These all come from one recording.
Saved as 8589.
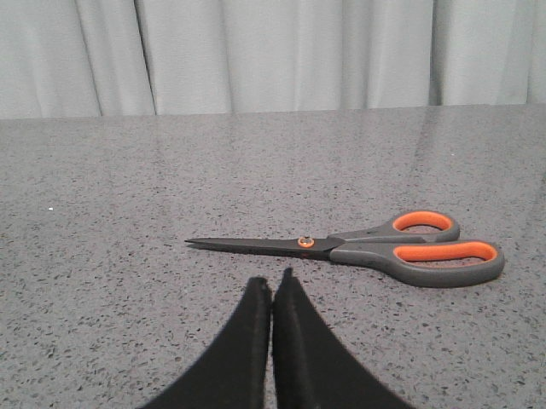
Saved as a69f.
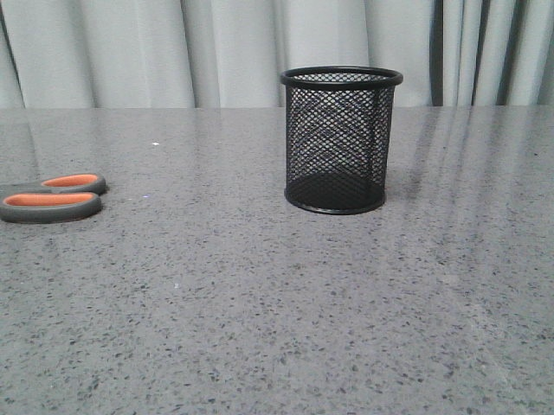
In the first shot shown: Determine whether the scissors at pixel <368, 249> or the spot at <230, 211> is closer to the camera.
scissors at pixel <368, 249>
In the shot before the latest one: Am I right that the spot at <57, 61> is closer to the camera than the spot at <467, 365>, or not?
no
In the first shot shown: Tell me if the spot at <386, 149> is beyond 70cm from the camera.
no
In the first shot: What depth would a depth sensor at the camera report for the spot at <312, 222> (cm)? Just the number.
31.4
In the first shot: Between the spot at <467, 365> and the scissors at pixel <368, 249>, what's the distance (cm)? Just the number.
8.6
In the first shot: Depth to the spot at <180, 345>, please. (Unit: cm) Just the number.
20.6
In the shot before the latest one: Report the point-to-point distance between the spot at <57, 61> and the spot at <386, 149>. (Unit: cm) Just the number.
42.1
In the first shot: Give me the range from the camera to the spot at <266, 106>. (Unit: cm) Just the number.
61.2
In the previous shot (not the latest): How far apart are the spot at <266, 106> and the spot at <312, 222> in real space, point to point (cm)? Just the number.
33.4
